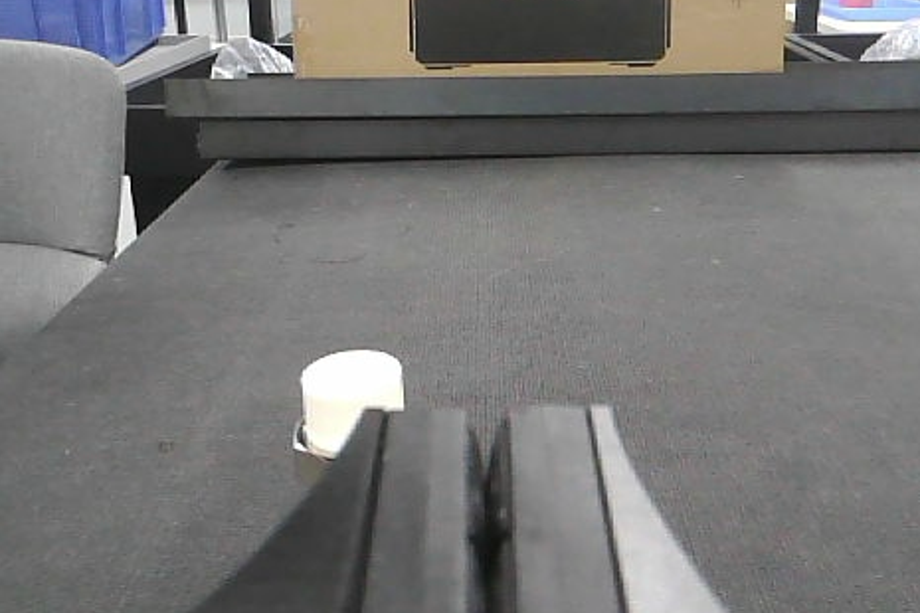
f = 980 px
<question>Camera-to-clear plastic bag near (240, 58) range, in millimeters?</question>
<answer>1498mm</answer>
